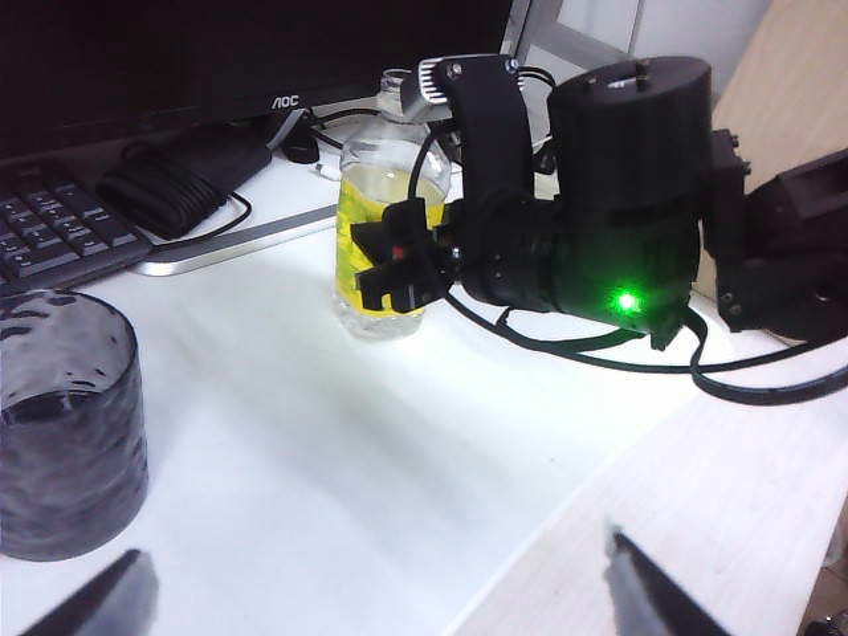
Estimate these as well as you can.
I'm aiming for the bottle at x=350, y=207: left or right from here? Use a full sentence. The bottle at x=350, y=207 is positioned to the gripper's left.
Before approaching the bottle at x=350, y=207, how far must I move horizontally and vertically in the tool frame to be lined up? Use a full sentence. The alignment correction needed for the bottle at x=350, y=207 in the gripper frame is 4.2 centimeters left and 3.2 centimeters down.
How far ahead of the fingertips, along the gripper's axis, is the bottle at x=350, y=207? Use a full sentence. The remaining forward travel before the fingers are even with the bottle at x=350, y=207 is 27.0 centimeters.
